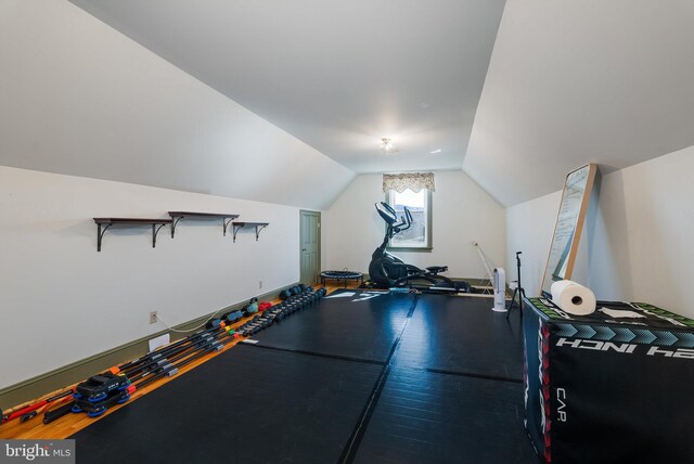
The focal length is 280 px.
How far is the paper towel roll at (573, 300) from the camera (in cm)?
149.1
